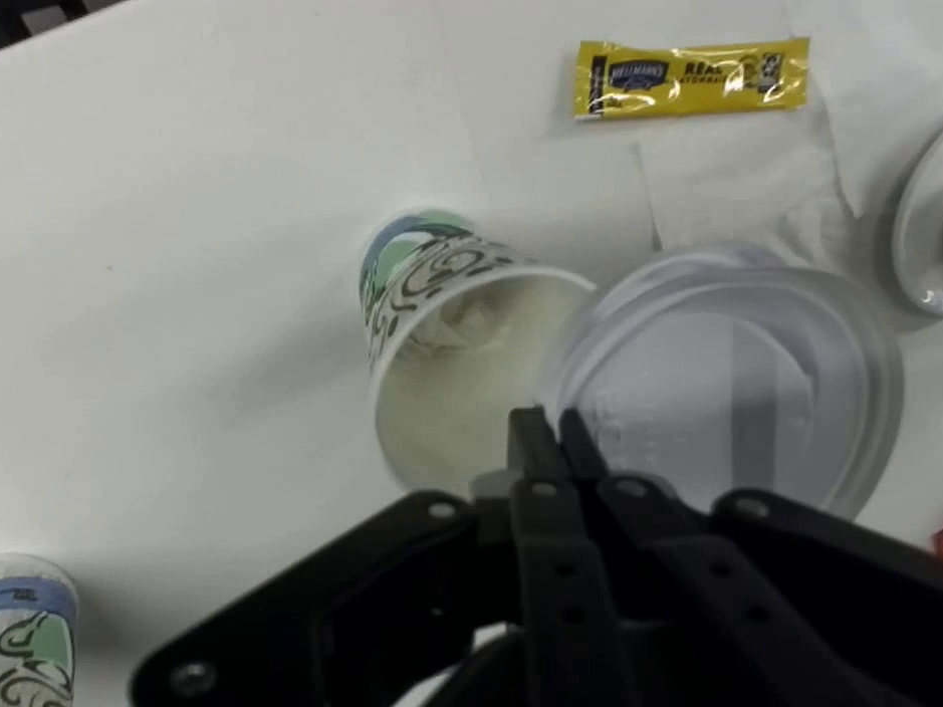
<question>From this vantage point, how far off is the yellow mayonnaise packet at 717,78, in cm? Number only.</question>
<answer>30.9</answer>
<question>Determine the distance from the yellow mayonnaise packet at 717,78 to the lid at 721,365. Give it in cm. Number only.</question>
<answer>18.7</answer>
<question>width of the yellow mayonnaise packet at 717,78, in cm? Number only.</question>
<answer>2.5</answer>
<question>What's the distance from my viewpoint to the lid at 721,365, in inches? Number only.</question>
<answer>6.9</answer>
